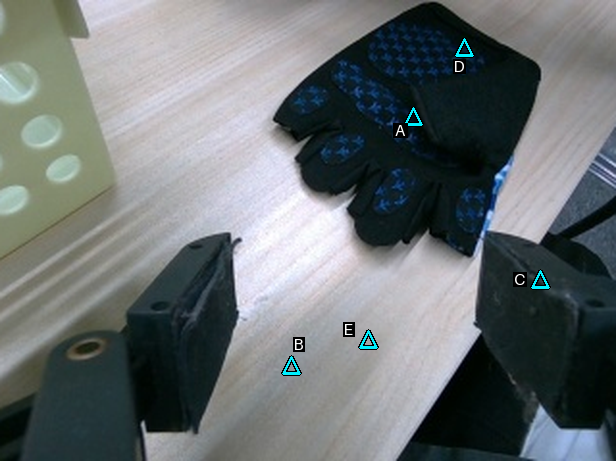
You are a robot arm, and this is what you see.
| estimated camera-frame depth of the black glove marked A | 168 mm |
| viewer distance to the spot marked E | 128 mm |
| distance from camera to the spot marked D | 193 mm |
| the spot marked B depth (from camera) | 121 mm |
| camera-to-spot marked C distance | 73 mm |
